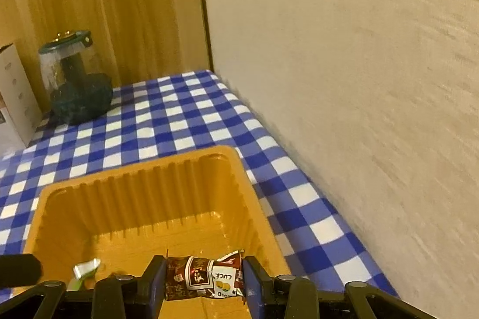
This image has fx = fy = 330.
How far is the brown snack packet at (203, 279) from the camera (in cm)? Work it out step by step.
Real span ≈ 1.7 cm
Opposite edges: (203, 257), (204, 297)
Apparent span = √((204 - 203)² + (297 - 257)²) = 40 px
Depth = focal length · real span / apparent span = 330 · 1.7 / 40 = 14.0 cm
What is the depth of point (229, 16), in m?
0.509
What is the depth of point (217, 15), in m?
0.568
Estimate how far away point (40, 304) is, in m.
0.077
